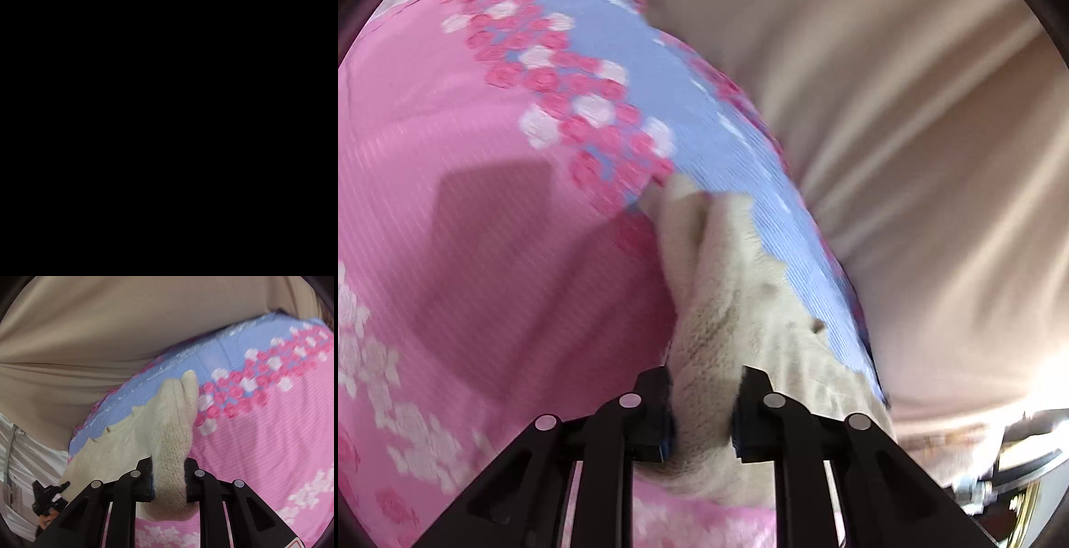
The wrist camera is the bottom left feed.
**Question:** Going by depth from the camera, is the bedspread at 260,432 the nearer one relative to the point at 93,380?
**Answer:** yes

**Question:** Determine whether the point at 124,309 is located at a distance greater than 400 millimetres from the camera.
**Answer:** no

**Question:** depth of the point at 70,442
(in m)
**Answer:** 0.625 metres

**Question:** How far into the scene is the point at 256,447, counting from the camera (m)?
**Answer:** 0.172 metres

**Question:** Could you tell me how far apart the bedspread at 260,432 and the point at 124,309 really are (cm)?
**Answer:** 39.0 centimetres

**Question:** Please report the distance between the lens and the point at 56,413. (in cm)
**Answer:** 49.1 centimetres

